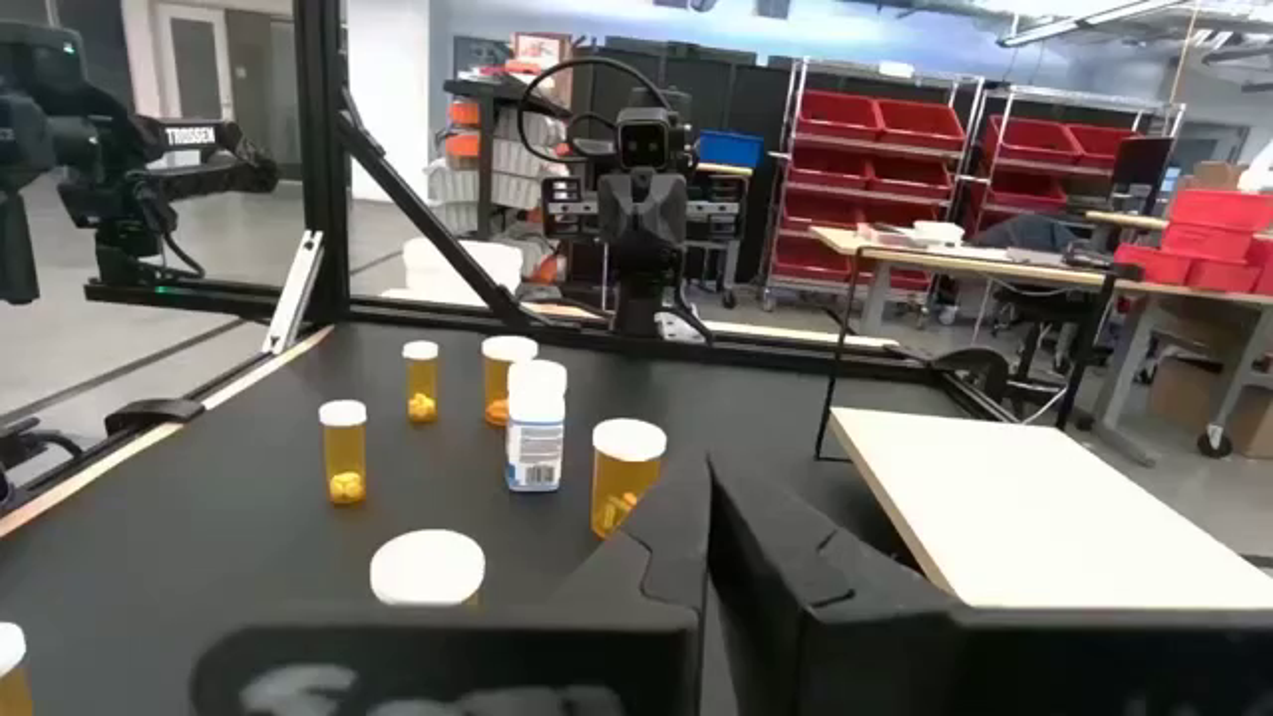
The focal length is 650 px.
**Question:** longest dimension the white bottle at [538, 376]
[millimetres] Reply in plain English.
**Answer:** At full length, the white bottle at [538, 376] measures close to 89 mm.

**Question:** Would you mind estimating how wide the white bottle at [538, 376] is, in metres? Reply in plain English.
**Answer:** The white bottle at [538, 376] has a width of 0.037 m.

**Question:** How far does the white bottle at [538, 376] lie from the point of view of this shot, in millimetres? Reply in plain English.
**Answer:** Looking through the camera, the white bottle at [538, 376] is about 435 mm away.

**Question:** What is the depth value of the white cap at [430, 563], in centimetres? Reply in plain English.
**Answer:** The estimated depth of the white cap at [430, 563] from the camera is 26.5 cm.

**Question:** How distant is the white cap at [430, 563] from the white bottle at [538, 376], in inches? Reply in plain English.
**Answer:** Taking depth into account, the white bottle at [538, 376] and the white cap at [430, 563] are 7.3 in apart.

